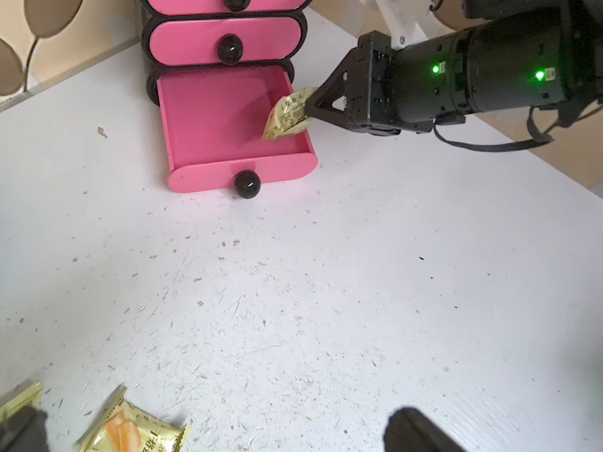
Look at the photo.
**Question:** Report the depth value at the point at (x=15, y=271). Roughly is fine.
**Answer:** 30cm

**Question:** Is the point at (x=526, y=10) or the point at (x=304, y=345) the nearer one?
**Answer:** The point at (x=526, y=10)

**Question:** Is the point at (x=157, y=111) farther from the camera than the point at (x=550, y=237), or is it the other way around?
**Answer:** The point at (x=550, y=237)

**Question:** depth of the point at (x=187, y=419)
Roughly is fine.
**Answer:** 30cm

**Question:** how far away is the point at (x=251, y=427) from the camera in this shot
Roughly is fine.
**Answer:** 31cm

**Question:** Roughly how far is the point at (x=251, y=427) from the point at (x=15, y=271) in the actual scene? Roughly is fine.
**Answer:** 27cm

